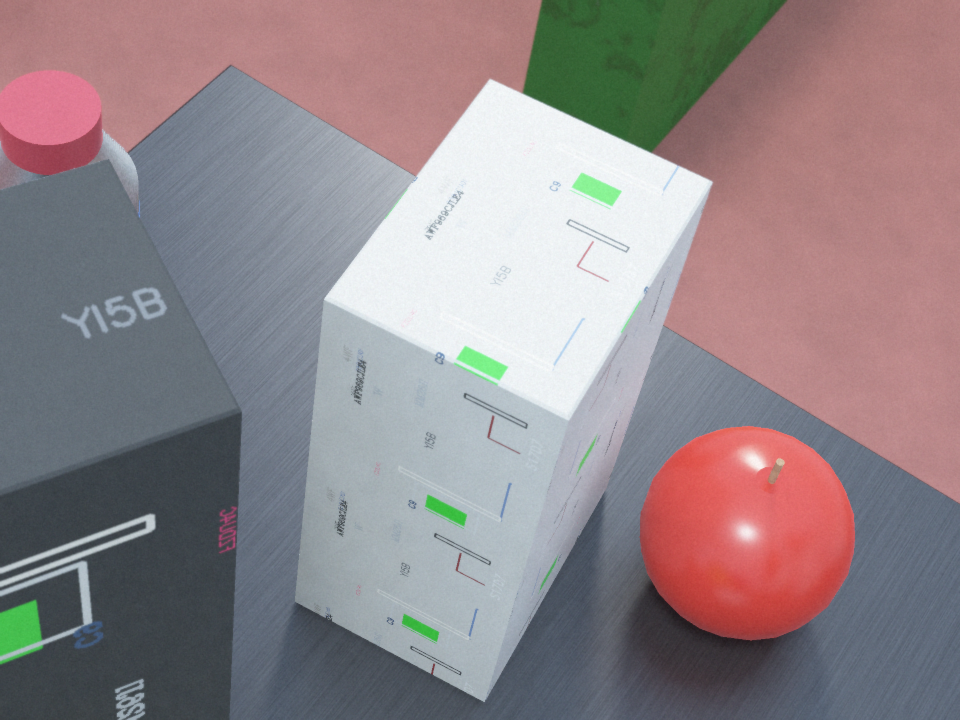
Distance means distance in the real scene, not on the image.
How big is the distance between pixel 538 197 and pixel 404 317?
55 millimetres

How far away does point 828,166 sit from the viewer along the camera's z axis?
1.863 meters

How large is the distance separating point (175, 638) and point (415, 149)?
54.69 inches

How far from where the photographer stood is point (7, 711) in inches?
16.89

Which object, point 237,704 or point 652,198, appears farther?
point 237,704

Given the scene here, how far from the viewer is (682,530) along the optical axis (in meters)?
0.546

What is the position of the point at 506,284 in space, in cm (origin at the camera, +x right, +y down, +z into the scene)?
(0.7, -1.9, 45.4)

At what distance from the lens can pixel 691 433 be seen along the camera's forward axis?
62.8 cm

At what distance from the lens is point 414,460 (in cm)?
47.8

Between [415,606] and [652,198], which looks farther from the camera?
[415,606]

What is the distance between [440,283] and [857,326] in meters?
1.342

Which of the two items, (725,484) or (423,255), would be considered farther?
(725,484)

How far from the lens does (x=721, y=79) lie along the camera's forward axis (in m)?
1.918

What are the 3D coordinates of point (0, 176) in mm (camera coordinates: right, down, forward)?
(-143, -55, 541)

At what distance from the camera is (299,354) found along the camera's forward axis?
24.65 inches

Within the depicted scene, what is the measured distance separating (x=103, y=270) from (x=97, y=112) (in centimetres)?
15.5

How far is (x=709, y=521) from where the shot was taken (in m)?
0.541
